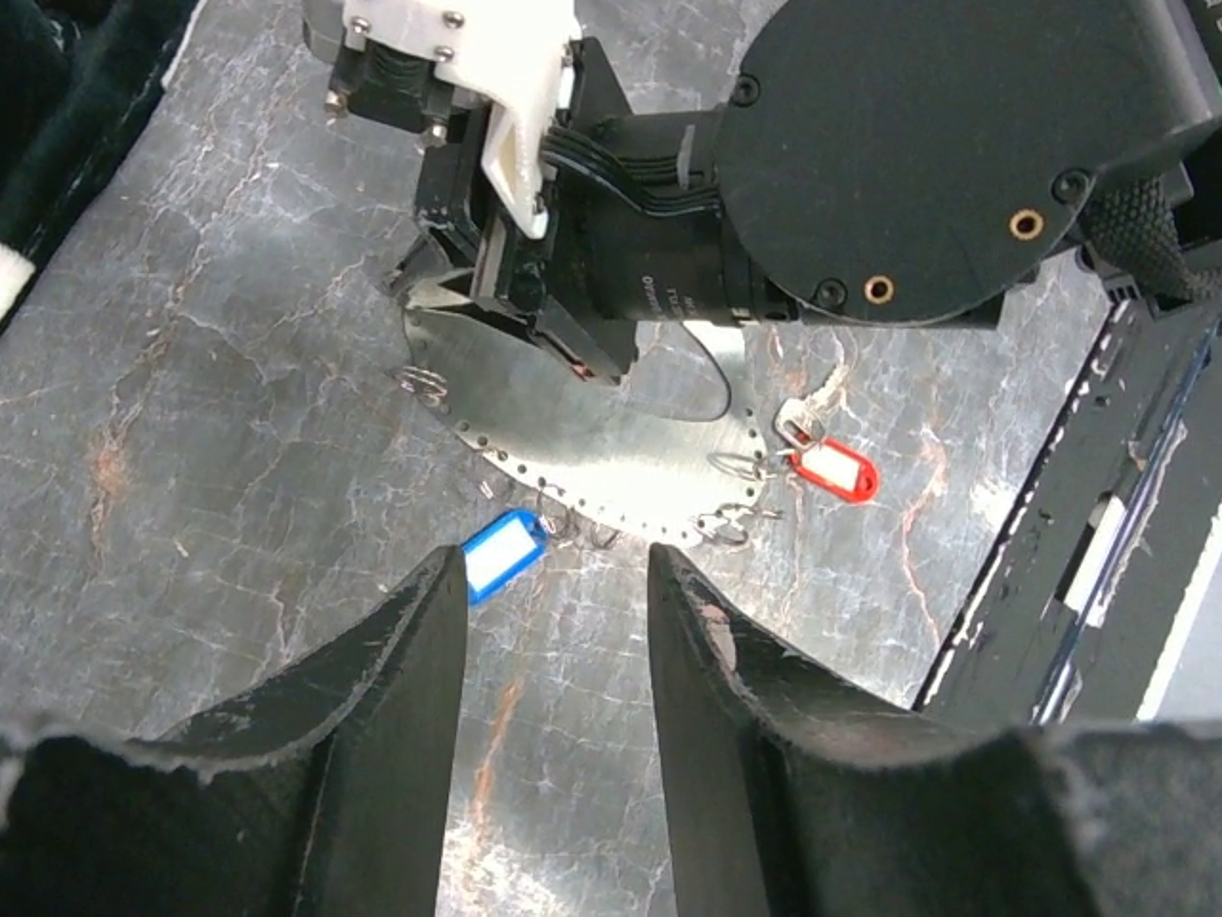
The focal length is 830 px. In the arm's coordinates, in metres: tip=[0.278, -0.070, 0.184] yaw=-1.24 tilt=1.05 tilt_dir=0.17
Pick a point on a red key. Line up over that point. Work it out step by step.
Red key: pixel (835, 470)
Going straight down, the gripper lands at: (432, 575)
Offset right in the picture: about 0.185 m
Offset up in the picture: about 0.047 m
Picture right, in the arm's axes = (cos(yaw), sin(yaw)) = (cos(-1.24), sin(-1.24)) = (0.325, -0.946)
Picture up, in the arm's axes = (-sin(yaw), cos(yaw)) = (0.946, 0.325)
Move = offset right * picture right + offset up * picture up = 0.185 * (0.325, -0.946) + 0.047 * (0.946, 0.325) = (0.105, -0.160) m
New position = tip + move = (0.278, -0.070) + (0.105, -0.160) = (0.383, -0.230) m
Length of the move = sqrt(0.105^2 + (-0.160)^2) = 0.191 m
Lined up before the move (within 0.02 m)? 0.191 >= 0.02, so no
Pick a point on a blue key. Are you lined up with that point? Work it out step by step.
Blue key: pixel (503, 554)
Going straight down, the gripper lands at: (432, 575)
Offset right in the picture: about 0.027 m
Offset up in the picture: about 0.008 m
Picture right, in the arm's axes = (cos(yaw), sin(yaw)) = (cos(-1.24), sin(-1.24)) = (0.325, -0.946)
Picture up, in the arm's axes = (-sin(yaw), cos(yaw)) = (0.946, 0.325)
Move = offset right * picture right + offset up * picture up = 0.027 * (0.325, -0.946) + 0.008 * (0.946, 0.325) = (0.016, -0.023) m
New position = tip + move = (0.278, -0.070) + (0.016, -0.023) = (0.294, -0.093) m
Length of the move = sqrt(0.016^2 + (-0.023)^2) = 0.028 m
Lined up (within 0.02 m)? 0.028 >= 0.02, so no
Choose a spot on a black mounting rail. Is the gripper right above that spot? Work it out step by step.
Black mounting rail: pixel (1079, 545)
Going straight down, the gripper lands at: (432, 575)
Offset right in the picture: about 0.335 m
Offset up in the picture: about 0.014 m
Picture right, in the arm's axes = (cos(yaw), sin(yaw)) = (cos(-1.24), sin(-1.24)) = (0.325, -0.946)
Picture up, in the arm's axes = (-sin(yaw), cos(yaw)) = (0.946, 0.325)
Move = offset right * picture right + offset up * picture up = 0.335 * (0.325, -0.946) + 0.014 * (0.946, 0.325) = (0.122, -0.312) m
New position = tip + move = (0.278, -0.070) + (0.122, -0.312) = (0.400, -0.382) m
Length of the move = sqrt(0.122^2 + (-0.312)^2) = 0.335 m
Lined up (within 0.02 m)? 0.335 >= 0.02, so no
